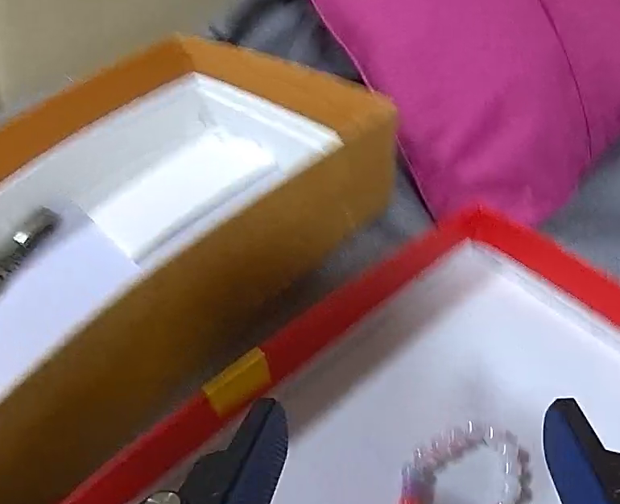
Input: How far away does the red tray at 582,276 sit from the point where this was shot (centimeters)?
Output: 19 cm.
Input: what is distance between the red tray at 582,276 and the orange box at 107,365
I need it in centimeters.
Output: 19 cm.
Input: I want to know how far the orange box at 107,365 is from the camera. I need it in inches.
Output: 6 in.
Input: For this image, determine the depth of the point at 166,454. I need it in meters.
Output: 0.16 m.
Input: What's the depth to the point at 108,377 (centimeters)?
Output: 16 cm.
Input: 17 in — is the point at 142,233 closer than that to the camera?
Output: Yes.
